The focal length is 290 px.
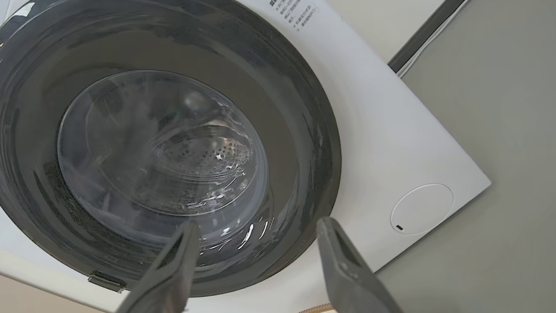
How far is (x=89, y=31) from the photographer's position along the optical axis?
28.9 centimetres

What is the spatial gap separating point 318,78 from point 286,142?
8.5cm

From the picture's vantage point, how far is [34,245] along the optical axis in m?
0.434

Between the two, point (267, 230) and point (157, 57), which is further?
point (267, 230)

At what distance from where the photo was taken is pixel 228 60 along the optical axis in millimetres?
316

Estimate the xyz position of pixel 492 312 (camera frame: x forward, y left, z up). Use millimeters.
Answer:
(428, -317, -229)

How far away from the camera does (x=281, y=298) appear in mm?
589

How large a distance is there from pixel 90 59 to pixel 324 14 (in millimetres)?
260

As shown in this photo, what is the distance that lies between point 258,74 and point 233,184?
0.191 metres

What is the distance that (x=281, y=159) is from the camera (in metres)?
0.391

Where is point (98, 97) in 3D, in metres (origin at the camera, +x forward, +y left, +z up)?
(0.370, 0.235, 0.077)

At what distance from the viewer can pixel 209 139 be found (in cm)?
43.5

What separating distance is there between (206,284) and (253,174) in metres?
0.229

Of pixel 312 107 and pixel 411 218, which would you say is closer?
pixel 312 107

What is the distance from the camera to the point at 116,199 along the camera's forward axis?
18.14 inches

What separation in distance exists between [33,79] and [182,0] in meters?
0.192

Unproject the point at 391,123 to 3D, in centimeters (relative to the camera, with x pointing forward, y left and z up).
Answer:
(41.8, -15.5, 4.4)

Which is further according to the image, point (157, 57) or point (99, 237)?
point (99, 237)

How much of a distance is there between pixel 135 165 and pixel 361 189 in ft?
1.173

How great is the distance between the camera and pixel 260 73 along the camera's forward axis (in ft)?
1.072

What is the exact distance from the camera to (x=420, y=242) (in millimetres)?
574
